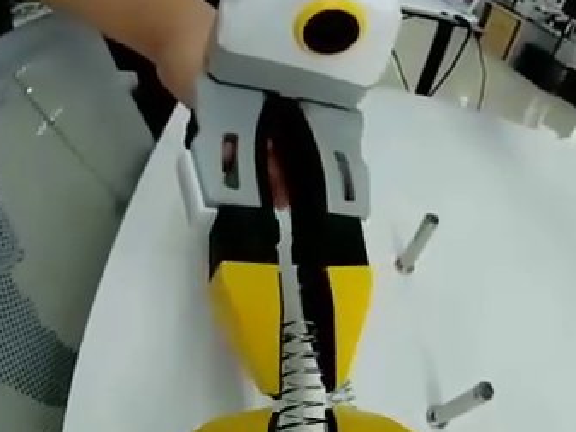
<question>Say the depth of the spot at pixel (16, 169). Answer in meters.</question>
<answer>The spot at pixel (16, 169) sits about 0.213 m away.</answer>
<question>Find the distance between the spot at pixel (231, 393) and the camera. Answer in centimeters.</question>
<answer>Maybe 19.5 cm.</answer>
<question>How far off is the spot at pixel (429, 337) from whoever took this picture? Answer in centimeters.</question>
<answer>It's 23.9 cm away.</answer>
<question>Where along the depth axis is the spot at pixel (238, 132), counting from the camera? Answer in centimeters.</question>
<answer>Around 14.3 cm.</answer>
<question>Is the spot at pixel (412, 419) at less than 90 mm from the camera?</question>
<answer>nope</answer>
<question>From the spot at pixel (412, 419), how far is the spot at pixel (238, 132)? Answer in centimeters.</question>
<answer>I get 19.7 cm.</answer>
